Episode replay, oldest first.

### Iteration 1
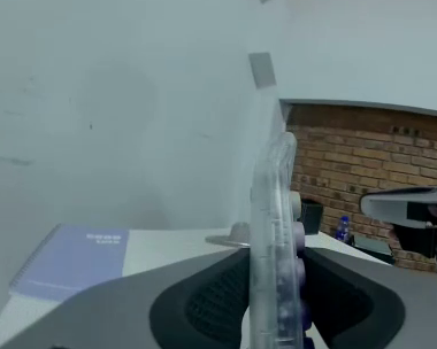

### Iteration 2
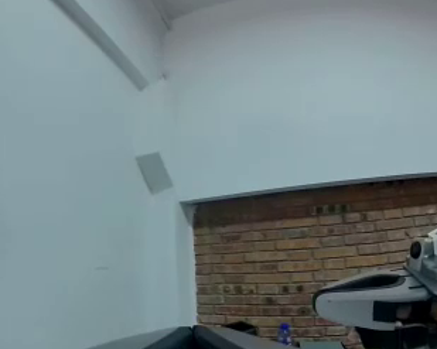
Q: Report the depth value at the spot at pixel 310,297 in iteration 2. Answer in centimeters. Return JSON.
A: {"estimate_cm": 108.3}
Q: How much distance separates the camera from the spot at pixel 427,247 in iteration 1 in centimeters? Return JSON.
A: {"estimate_cm": 10.4}
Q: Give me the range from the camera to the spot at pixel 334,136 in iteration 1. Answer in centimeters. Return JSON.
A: {"estimate_cm": 100.8}
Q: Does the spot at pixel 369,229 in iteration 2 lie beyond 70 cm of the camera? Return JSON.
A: {"estimate": true}
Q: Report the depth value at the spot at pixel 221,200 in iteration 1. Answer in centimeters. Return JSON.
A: {"estimate_cm": 112.4}
